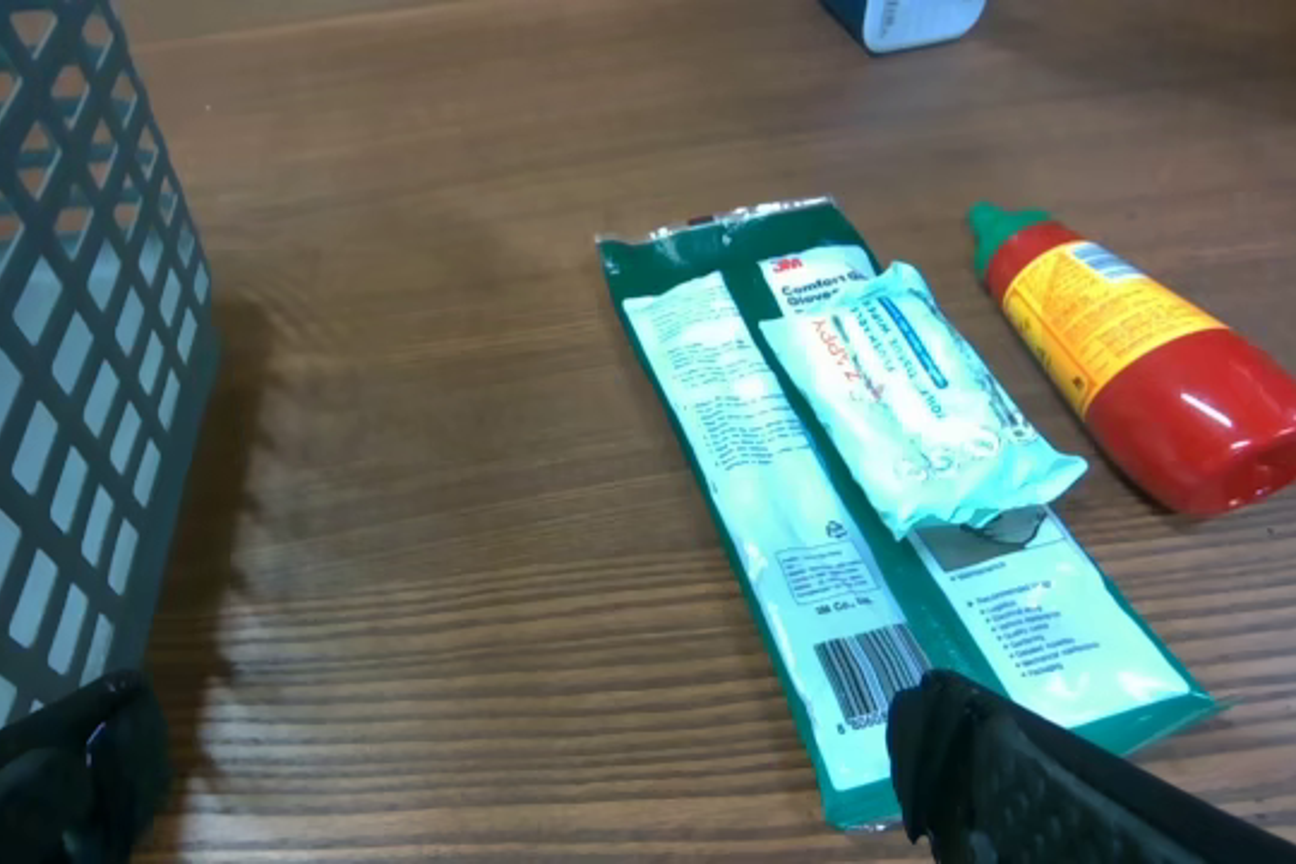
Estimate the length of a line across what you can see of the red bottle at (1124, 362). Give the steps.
True size ~ 6.1 cm
Opposite edges: (1084, 423), (1172, 291)
Size in the image = sqrt((1172 - 1084)**2 + (423 - 291)**2) = 159 px
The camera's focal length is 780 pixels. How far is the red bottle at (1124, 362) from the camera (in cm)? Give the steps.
Depth = focal length * true size / size in the image = 780 * 6.1 / 159 = 29.9 cm
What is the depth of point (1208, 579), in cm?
29.7
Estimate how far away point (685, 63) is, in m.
0.54
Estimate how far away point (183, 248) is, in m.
0.34
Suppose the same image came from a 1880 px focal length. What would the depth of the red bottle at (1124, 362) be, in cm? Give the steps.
Depth = focal length * true size / size in the image = 1880 * 6.1 / 159 = 72.1 cm
